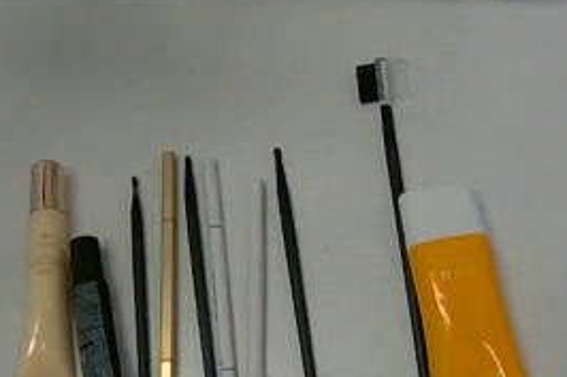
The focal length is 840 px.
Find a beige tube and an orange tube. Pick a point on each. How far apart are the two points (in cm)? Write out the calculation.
Beige tube: at (43, 286), depth ~ 41.1 cm
Orange tube: at (463, 318), depth ~ 35.4 cm
Gap in the image plane ~ 18.9 cm
Depth gap = 41.1 - 35.4 = 5.7 cm
Distance = sqrt(gap in the image plane**2 + depth gap**2) = sqrt(18.9**2 + 5.7**2) = 19.7 cm
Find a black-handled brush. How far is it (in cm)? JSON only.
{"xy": [399, 233], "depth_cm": 39.2}
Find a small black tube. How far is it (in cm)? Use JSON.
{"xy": [94, 335], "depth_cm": 39.4}
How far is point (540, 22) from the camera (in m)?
0.415
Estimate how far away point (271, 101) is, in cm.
43.6
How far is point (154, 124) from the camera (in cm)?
44.9
